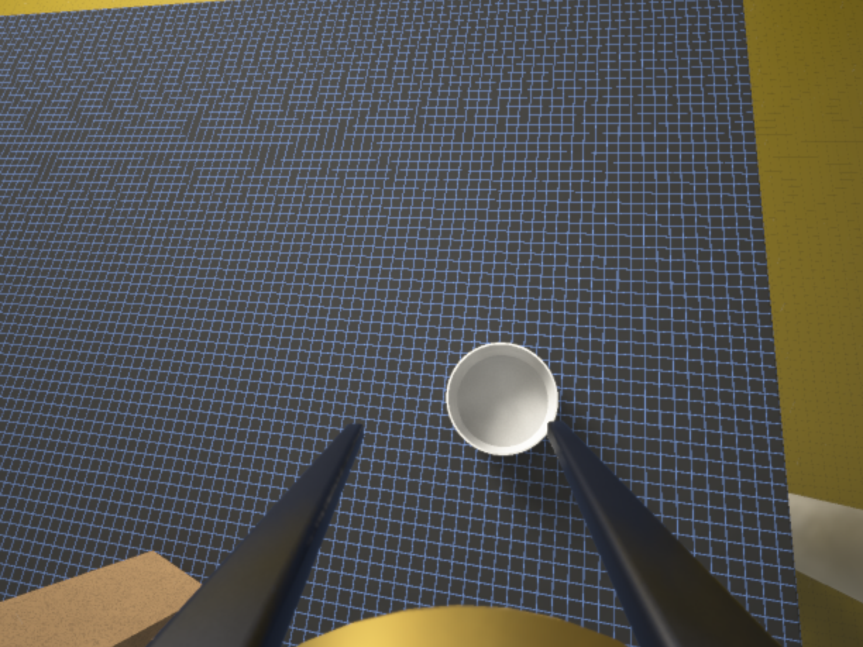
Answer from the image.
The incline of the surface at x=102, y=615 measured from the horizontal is 90 degrees.
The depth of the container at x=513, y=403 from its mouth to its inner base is 2.4 centimetres.
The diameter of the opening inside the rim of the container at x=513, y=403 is 6.1 centimetres.
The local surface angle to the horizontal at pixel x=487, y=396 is 0 degrees.
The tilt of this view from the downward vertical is 18 degrees.
